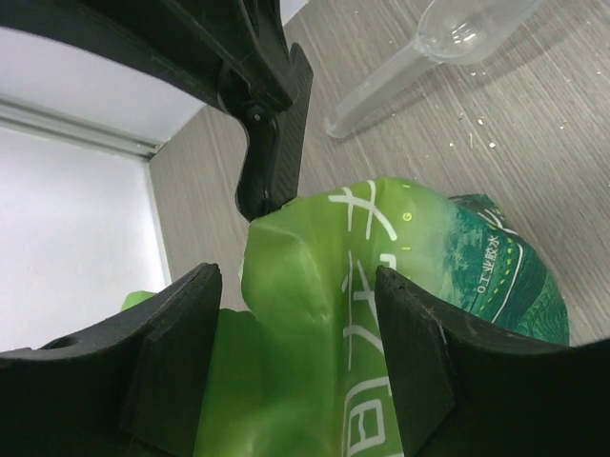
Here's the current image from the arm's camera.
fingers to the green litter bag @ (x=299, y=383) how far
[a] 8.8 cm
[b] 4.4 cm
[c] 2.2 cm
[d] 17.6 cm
b
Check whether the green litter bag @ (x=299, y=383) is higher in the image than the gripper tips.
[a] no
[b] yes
a
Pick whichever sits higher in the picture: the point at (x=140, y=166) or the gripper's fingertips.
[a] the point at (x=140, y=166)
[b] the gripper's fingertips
a
